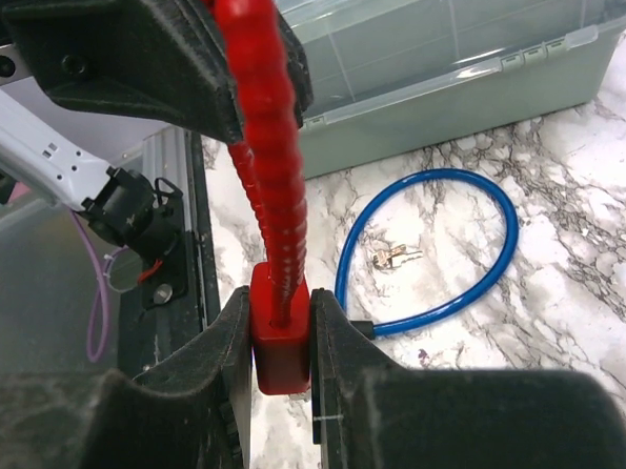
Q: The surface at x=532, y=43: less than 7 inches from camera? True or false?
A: False.
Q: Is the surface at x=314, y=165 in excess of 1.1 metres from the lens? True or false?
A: False.
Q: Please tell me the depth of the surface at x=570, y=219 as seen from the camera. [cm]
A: Approx. 41.1 centimetres.
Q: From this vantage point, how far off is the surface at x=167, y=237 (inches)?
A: Approx. 22.7 inches.
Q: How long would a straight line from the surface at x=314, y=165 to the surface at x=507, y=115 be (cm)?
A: Approx. 23.7 centimetres.
